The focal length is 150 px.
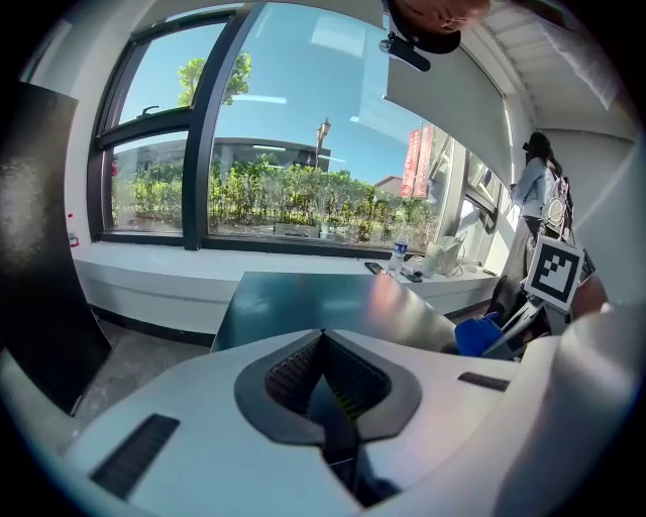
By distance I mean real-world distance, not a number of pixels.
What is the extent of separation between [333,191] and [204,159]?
0.687 metres

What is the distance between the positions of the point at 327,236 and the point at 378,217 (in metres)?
0.356

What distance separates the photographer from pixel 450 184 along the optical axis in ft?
3.174

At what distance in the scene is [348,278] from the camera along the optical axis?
403 millimetres

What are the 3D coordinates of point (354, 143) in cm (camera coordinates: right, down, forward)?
(18.8, -63.6, 73.9)

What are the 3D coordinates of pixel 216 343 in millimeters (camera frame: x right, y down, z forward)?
(-136, 114, 159)

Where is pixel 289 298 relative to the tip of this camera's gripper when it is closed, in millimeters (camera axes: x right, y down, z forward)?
(-70, 28, 172)

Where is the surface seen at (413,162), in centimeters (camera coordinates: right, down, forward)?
(62.5, -64.1, 85.0)

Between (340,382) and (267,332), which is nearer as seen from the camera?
(340,382)

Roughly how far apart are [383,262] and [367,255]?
0.335ft

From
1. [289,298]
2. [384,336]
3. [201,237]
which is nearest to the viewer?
[384,336]

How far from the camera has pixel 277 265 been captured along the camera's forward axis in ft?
2.096

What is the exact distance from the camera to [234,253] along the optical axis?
67.2cm

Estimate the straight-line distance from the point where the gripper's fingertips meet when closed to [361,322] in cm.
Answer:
16.4

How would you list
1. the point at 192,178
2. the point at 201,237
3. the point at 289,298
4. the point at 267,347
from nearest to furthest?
the point at 267,347 → the point at 289,298 → the point at 192,178 → the point at 201,237

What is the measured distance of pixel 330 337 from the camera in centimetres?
9.5

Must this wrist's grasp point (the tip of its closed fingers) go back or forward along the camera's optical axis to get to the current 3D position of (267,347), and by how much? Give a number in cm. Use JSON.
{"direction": "back", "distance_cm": 3.2}

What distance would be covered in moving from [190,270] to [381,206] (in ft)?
3.438

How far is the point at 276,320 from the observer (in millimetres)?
223

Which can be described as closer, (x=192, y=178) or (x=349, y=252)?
(x=192, y=178)

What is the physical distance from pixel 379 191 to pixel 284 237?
0.643m

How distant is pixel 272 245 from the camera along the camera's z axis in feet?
2.476

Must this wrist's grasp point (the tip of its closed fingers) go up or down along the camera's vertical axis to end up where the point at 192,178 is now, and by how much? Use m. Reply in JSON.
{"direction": "up", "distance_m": 0.401}

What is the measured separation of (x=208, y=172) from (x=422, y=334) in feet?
3.345

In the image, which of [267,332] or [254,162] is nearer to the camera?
[267,332]

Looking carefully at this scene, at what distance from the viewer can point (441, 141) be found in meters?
0.835

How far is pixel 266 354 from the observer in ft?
0.226
